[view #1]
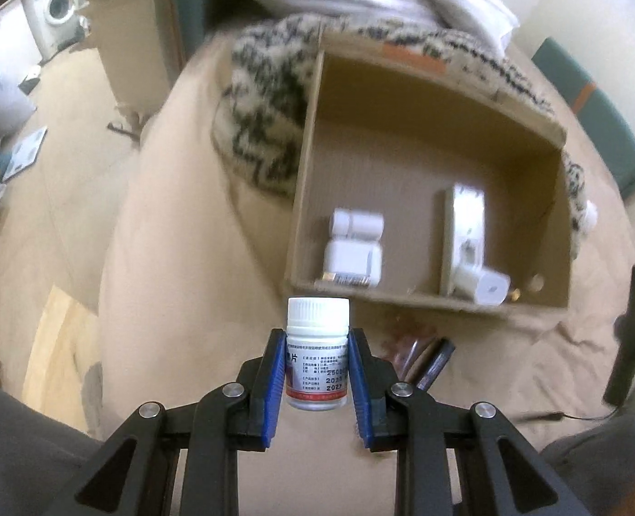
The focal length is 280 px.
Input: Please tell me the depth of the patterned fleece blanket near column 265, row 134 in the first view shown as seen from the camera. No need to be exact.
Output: Roughly 25 centimetres.
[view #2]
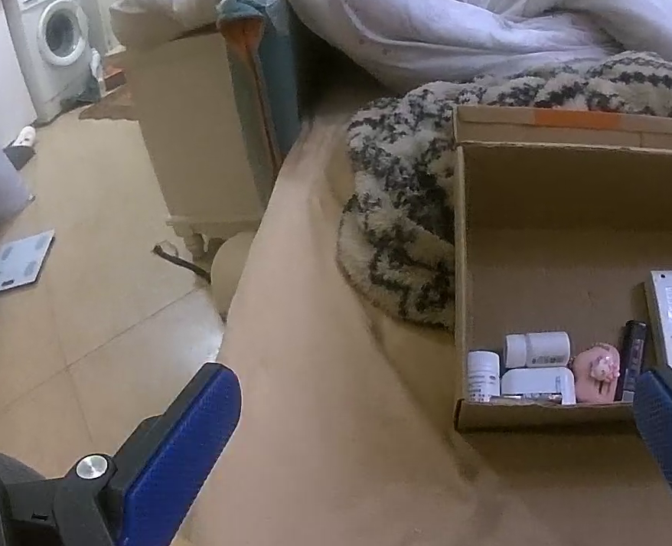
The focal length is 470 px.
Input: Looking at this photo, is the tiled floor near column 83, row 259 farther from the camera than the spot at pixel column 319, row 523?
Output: Yes.
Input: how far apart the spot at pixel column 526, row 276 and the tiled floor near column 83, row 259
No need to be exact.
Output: Roughly 130 centimetres.
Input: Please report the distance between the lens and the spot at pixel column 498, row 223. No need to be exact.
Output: Roughly 38 centimetres.
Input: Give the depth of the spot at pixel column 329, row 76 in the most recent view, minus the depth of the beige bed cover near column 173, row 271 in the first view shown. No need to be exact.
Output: 51 centimetres.
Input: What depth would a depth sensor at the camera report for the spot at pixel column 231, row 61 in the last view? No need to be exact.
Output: Roughly 57 centimetres.
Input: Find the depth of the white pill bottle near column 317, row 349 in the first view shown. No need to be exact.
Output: Roughly 11 centimetres.
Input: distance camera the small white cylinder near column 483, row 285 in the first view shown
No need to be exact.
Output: Roughly 22 centimetres.
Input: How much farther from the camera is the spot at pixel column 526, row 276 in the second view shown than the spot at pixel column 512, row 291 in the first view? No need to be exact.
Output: 13 centimetres.
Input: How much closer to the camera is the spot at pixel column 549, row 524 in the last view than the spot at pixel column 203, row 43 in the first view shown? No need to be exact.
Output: 14 centimetres.
